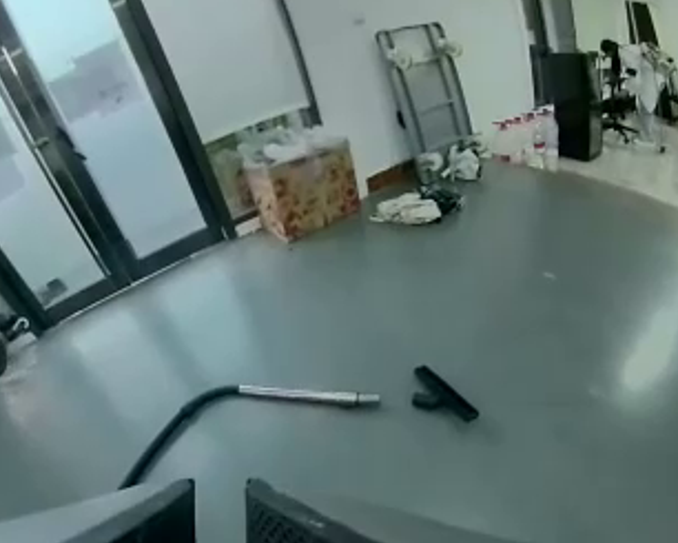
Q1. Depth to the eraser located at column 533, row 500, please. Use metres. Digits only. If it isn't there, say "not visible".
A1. not visible

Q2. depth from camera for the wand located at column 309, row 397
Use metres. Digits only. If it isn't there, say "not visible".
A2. 1.07

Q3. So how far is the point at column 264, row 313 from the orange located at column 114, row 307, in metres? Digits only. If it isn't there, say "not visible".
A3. not visible

